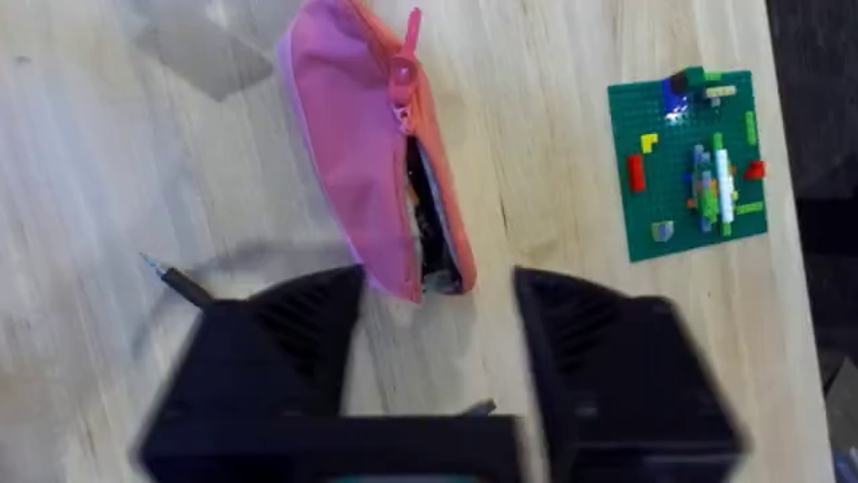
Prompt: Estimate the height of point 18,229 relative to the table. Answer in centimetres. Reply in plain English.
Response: Point 18,229 is 0.0cm above the table.

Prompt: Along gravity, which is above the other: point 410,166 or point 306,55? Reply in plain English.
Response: The one that's higher is point 410,166.

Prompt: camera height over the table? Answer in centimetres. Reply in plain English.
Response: The lens's height over the table is 38.7cm.

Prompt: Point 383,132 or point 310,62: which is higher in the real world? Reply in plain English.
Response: The one that's higher is point 383,132.

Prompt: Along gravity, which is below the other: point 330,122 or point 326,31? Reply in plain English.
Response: The one that's lower is point 330,122.

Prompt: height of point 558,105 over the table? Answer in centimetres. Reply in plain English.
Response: Relative to the table, the height of point 558,105 is 0.0cm.

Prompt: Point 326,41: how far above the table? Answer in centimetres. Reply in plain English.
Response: Relative to the table, the height of point 326,41 is 6.1cm.

